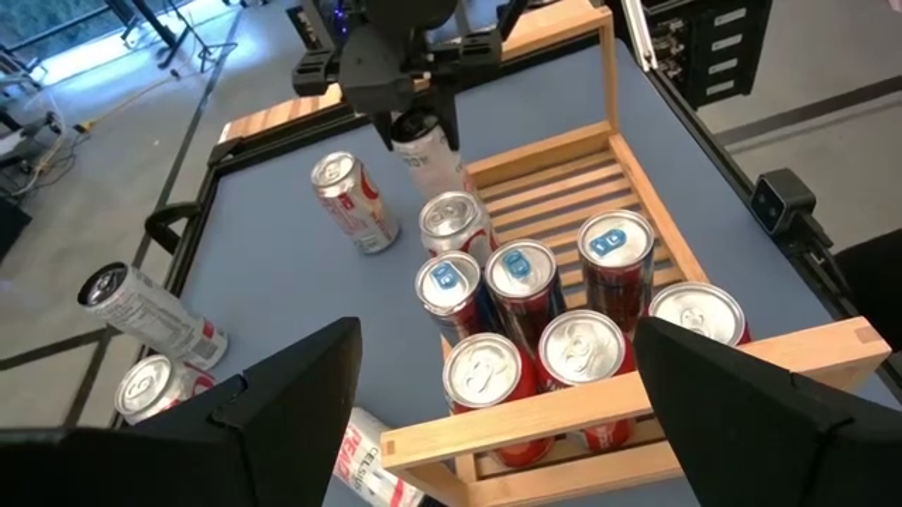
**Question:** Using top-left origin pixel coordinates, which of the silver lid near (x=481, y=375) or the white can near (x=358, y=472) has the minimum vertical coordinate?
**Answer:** the silver lid

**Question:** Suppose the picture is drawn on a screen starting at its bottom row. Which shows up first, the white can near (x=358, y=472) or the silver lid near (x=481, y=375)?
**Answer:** the white can

